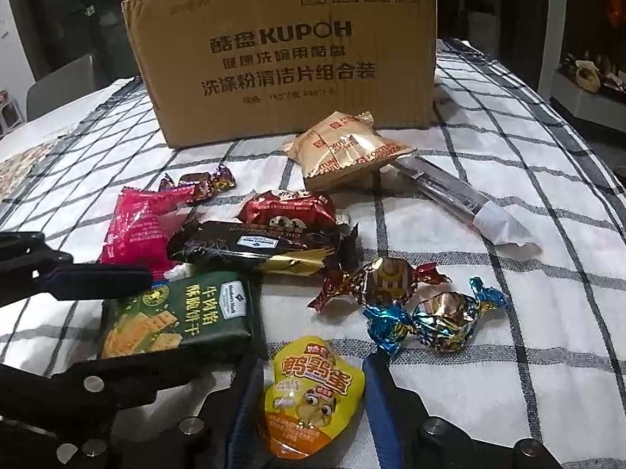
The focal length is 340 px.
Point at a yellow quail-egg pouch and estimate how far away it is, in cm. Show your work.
Position in the image: (313, 399)
Endpoints: (265, 391), (358, 410)
Size in pixels = sqrt((358 - 265)**2 + (410 - 391)**2) = 95 px
Physical size ~ 3.3 cm
Distance from the camera = focal length * physical size / size in pixels = 340 * 3.3 / 95 = 11.8 cm
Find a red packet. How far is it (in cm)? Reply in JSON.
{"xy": [289, 211], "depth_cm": 17.1}
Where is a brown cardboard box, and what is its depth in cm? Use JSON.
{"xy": [286, 56], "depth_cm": 20.6}
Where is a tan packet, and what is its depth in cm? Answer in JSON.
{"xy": [351, 154], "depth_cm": 17.8}
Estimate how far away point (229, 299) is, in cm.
14.2
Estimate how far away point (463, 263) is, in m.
0.157
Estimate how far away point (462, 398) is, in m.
0.115
